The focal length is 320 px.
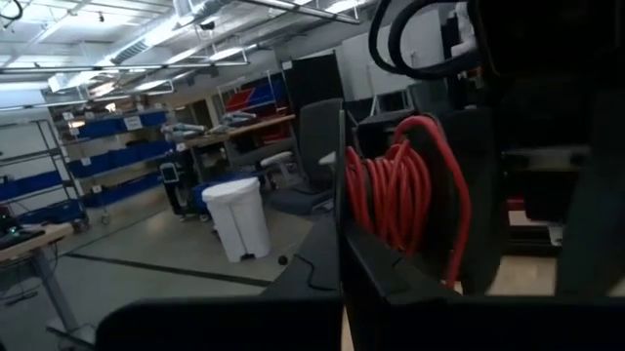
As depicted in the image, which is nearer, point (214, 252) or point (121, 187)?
point (214, 252)

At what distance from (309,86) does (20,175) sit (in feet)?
13.12

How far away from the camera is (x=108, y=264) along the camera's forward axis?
10.336 feet

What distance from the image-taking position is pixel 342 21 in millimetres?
5306

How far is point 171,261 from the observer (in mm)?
2849

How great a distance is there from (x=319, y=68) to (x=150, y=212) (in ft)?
10.92

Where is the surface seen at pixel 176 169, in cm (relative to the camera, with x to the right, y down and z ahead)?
(-161.2, -10.6, 367.3)

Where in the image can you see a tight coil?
[396, 190]

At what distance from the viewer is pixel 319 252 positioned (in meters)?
0.08

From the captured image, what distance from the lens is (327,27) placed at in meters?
5.38

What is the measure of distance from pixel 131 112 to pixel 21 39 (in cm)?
154.6

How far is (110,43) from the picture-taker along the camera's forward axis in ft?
16.88

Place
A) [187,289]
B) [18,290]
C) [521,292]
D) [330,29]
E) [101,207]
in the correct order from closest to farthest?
[521,292] < [18,290] < [187,289] < [101,207] < [330,29]

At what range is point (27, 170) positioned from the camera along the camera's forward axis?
4.10 m

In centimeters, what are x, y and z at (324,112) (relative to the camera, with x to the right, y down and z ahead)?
(7.1, -45.6, 219.1)

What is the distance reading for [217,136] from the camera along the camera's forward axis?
340.2 cm

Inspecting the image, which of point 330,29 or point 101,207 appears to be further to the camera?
point 330,29

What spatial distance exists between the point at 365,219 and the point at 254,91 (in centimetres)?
508.5
